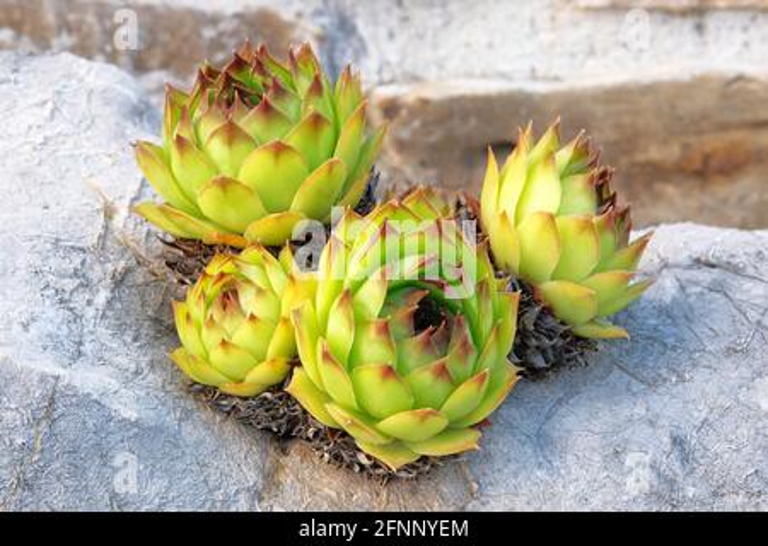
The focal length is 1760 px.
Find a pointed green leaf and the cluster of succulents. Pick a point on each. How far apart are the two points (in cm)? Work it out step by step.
Pointed green leaf: at (413, 424), depth ≈ 40.2 cm
Cluster of succulents: at (372, 268), depth ≈ 40.4 cm
Difference in the image plane ≈ 3.7 cm
Depth difference = 40.4 - 40.2 = 0.2 cm
Straight-line distance = sqrt(difference in the image plane^2 + depth difference^2) = sqrt(3.7^2 + 0.2^2) = 3.7 cm
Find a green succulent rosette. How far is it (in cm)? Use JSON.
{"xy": [403, 333], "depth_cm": 40.3}
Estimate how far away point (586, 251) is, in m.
0.44
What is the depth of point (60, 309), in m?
0.46
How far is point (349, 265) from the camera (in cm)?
40.6
